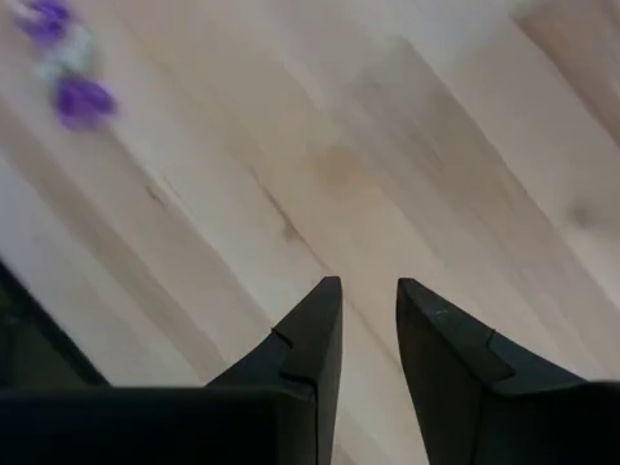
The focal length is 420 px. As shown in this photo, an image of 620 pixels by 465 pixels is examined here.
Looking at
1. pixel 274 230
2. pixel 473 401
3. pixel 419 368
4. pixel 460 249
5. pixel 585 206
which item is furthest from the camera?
pixel 274 230

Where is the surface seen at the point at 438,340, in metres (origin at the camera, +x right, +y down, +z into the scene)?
(0.023, 0.020, 0.075)

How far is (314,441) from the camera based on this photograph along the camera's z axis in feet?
0.187

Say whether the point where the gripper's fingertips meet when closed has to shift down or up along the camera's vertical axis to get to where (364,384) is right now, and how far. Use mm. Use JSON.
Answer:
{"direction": "down", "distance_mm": 58}

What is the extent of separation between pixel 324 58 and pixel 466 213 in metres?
0.083

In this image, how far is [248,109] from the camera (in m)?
0.183

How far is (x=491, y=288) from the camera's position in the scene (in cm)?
16.8

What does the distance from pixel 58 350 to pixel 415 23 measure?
11.63 inches

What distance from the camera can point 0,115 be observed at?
24.1 cm

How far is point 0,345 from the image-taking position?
0.313 m

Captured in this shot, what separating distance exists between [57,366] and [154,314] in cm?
10.8

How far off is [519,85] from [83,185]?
218 millimetres

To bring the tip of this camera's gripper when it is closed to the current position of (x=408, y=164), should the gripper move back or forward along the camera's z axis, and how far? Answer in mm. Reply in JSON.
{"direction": "forward", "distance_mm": 57}

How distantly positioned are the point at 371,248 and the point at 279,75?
0.270 ft

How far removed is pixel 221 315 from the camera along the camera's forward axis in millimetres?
228

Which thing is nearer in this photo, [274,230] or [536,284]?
[536,284]

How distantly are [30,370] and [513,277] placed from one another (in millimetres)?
327

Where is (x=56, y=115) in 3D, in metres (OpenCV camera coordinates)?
(-0.132, -0.061, 0.226)

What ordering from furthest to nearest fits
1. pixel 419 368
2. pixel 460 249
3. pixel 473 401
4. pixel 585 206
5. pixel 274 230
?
pixel 274 230, pixel 460 249, pixel 585 206, pixel 419 368, pixel 473 401

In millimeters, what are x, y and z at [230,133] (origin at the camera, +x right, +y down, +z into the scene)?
(-35, -44, 191)

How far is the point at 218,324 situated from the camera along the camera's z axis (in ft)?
0.757

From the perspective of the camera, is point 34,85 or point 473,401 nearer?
point 473,401

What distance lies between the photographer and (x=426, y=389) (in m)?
0.082

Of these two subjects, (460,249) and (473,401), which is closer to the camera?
(473,401)

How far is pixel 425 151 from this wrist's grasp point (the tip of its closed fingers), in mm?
77

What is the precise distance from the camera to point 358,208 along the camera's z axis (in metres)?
0.179

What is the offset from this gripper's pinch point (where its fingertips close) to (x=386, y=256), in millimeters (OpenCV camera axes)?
(16, -7, 73)
